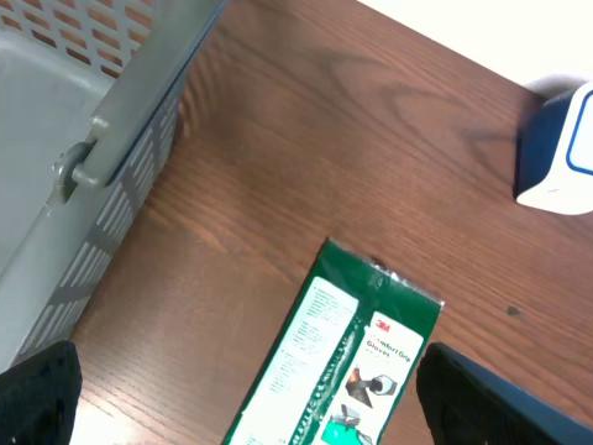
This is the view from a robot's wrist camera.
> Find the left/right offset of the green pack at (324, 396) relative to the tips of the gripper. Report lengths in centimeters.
right: 7.5 cm
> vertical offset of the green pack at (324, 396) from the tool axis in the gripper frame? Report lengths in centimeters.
down: 24.5 cm
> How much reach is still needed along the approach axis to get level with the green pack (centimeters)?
approximately 20.0 cm
